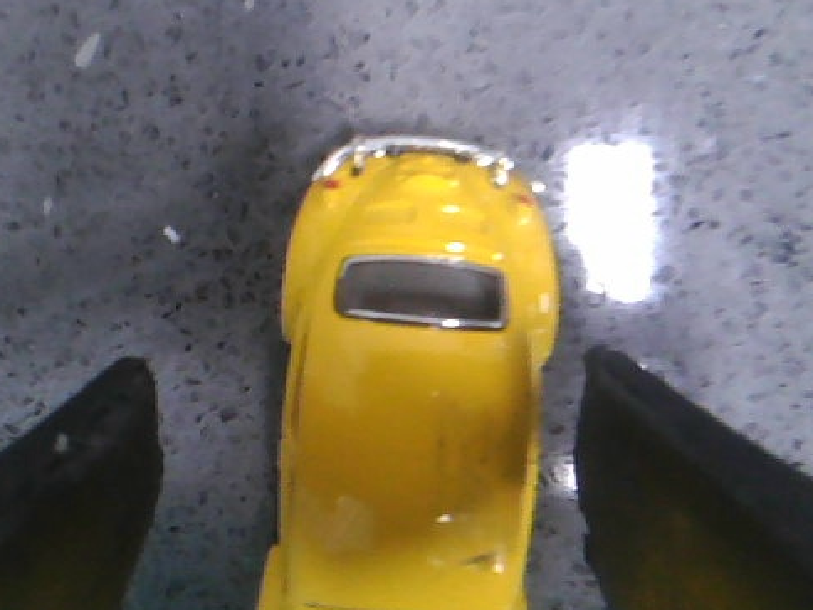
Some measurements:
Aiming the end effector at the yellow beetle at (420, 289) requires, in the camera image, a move up.
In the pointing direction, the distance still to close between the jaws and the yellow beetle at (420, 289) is 1.2 cm.
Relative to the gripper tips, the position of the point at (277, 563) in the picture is lower.
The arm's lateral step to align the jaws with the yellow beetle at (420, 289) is 0.9 cm to the right.
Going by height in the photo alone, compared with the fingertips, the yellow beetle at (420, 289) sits higher.
